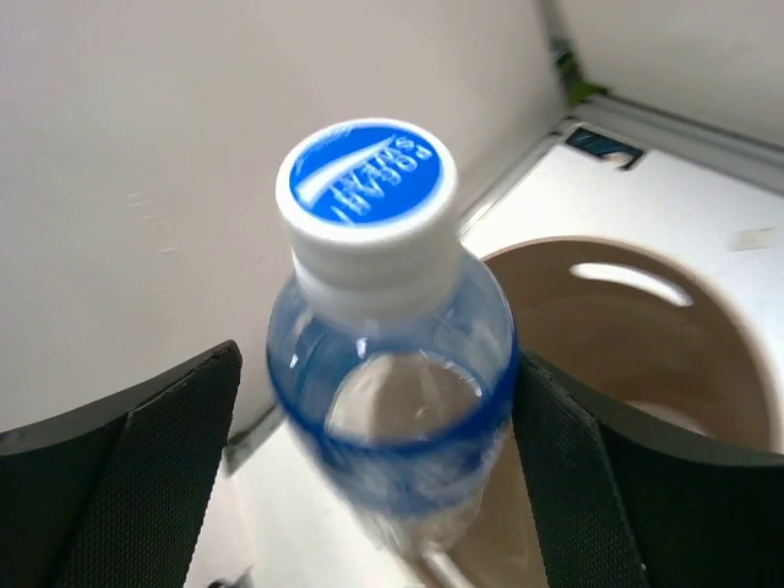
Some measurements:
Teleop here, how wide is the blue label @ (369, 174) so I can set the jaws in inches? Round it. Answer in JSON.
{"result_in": 1}

